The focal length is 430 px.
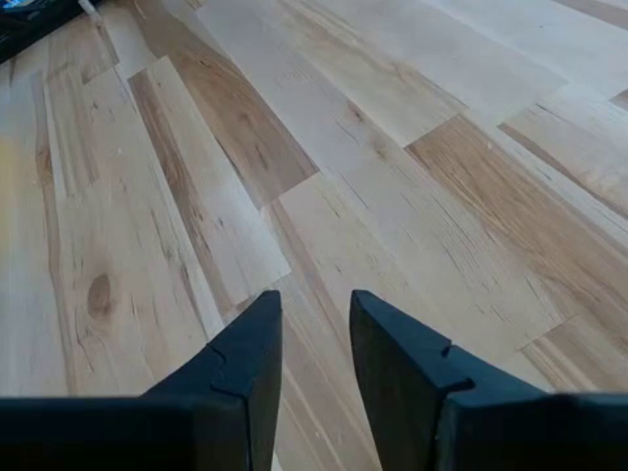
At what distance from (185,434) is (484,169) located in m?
0.216

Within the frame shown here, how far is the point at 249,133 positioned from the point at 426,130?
0.382 feet

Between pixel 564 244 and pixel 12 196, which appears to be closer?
pixel 564 244

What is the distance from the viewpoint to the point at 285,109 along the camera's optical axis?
0.959 feet

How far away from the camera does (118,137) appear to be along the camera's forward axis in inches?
13.24

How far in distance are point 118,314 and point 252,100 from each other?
17.4 cm

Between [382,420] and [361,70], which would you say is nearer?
[382,420]

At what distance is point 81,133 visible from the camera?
1.172ft

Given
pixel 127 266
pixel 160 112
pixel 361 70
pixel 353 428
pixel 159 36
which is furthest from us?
pixel 159 36

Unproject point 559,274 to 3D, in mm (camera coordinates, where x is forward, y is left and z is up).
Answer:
(184, -101, -16)

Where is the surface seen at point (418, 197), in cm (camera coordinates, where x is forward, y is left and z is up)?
(22.4, -5.3, 1.9)

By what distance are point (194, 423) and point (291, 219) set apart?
0.207 meters

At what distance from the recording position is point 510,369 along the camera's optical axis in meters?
0.170

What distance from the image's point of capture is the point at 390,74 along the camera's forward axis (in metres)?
0.281

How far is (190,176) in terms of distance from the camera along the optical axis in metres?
0.284

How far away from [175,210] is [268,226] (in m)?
0.071

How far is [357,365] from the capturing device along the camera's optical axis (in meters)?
0.100

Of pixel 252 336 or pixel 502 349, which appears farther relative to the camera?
pixel 502 349

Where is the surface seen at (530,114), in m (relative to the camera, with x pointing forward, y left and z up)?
(0.232, -0.112, 0.063)

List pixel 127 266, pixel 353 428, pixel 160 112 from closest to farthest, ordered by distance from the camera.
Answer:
pixel 353 428
pixel 127 266
pixel 160 112

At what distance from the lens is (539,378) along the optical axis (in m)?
0.166

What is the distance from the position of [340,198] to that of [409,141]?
5.2 cm

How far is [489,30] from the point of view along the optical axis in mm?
275
